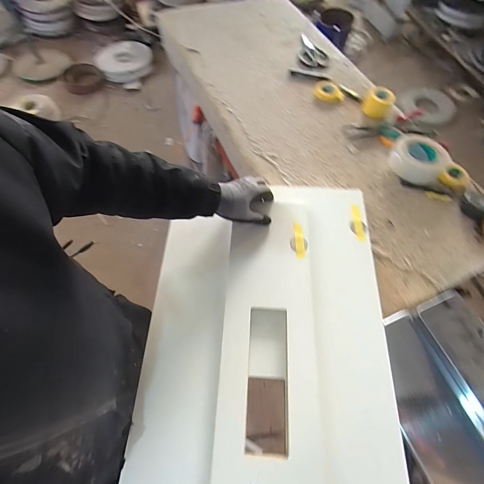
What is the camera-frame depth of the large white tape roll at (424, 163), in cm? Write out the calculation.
Edge pixels: (395, 142), (439, 175)
Physical size across the line of sight: about 13.6 cm
Size in the image = sqrt((439 - 395)^2 + (175 - 142)^2) = 55 px
Focal length: about 280 px
Depth = focal length * physical size / size in the image = 280 * 13.6 / 55 = 69.2 cm
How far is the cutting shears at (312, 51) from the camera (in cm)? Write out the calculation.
Edge pixels: (300, 37), (329, 62)
Physical size across the line of sight: about 12.5 cm
Size in the image = sqrt((329 - 300)^2 + (62 - 37)^2) = 38 px
Depth = focal length * physical size / size in the image = 280 * 12.5 / 38 = 92.1 cm
